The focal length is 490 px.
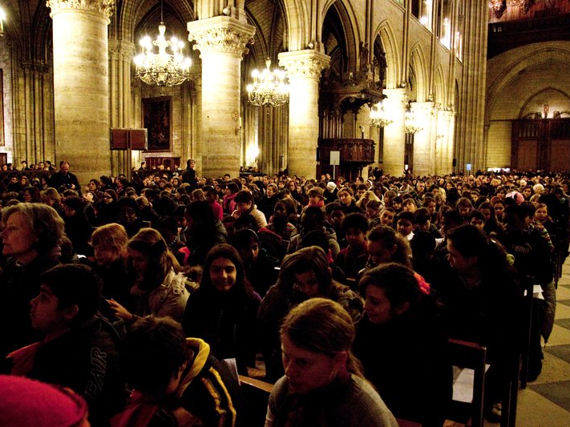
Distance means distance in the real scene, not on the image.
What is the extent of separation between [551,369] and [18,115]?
24.1 m

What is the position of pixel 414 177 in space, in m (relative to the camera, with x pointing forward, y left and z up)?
(23.02, -6.04, 1.68)

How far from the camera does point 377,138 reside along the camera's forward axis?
111 ft

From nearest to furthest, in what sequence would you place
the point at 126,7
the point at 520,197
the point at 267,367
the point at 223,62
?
the point at 267,367, the point at 520,197, the point at 223,62, the point at 126,7

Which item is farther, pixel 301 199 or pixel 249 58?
pixel 249 58

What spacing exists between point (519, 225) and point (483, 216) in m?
0.67

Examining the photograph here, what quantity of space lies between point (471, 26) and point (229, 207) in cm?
3872

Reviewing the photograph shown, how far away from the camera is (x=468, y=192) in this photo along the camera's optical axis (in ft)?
36.9

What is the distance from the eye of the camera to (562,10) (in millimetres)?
43655

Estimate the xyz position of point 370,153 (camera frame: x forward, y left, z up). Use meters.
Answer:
(22.99, -3.99, 2.79)

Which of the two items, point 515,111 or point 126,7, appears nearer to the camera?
point 126,7

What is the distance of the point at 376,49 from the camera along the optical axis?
26.7m

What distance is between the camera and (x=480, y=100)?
4120cm

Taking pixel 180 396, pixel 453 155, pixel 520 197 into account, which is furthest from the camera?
pixel 453 155

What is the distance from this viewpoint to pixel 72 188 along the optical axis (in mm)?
9467

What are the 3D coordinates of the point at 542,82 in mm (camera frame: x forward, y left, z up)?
(43807, -22761, 11558)

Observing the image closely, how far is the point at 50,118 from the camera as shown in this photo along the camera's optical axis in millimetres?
23551

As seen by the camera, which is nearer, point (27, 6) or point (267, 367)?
point (267, 367)

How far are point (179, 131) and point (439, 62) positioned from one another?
60.6 feet

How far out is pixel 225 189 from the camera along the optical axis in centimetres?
1154

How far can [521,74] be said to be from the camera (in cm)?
4471

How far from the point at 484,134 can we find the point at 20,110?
1541 inches

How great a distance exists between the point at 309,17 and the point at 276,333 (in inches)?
660
